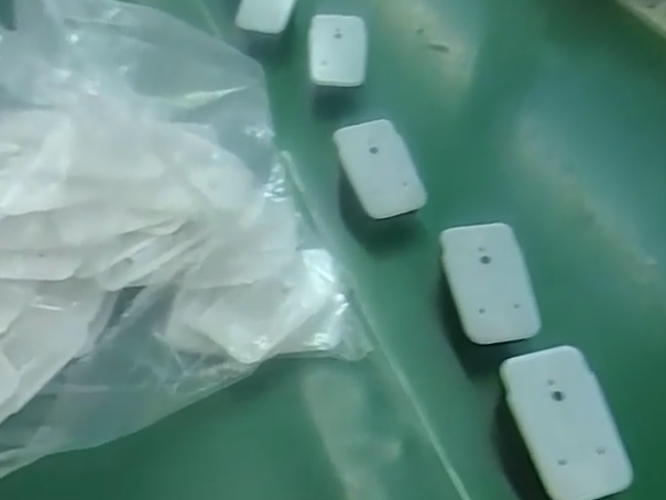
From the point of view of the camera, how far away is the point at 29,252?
361 mm

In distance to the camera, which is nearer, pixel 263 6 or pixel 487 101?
pixel 263 6

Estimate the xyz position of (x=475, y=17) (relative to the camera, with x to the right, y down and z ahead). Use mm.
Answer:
(165, -270, 792)

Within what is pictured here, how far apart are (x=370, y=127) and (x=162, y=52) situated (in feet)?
0.442

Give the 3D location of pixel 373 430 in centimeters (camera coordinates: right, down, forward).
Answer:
(2.0, 8.7, 33.2)

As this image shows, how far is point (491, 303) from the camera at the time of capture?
36.4 centimetres

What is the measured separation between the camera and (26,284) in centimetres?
34.2

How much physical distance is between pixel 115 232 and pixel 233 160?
0.081 meters

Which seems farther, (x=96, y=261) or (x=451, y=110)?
(x=451, y=110)

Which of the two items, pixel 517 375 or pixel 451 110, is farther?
pixel 451 110

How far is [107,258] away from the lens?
0.370 metres

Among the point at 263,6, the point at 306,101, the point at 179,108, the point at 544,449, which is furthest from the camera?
the point at 263,6

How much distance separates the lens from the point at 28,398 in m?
0.336

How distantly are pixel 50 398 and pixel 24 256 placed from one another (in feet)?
0.254

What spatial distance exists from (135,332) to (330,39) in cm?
27.2

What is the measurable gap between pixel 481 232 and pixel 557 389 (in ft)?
0.320

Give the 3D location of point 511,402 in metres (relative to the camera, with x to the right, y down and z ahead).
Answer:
(0.083, 0.071, 0.318)

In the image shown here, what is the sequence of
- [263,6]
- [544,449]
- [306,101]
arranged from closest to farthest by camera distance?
[544,449]
[306,101]
[263,6]

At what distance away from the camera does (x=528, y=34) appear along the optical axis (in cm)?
71.7

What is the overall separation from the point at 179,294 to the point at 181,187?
6.2 centimetres

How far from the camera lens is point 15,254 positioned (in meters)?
0.361

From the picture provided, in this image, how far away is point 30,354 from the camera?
0.341 metres

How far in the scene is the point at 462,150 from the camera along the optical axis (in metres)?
0.909
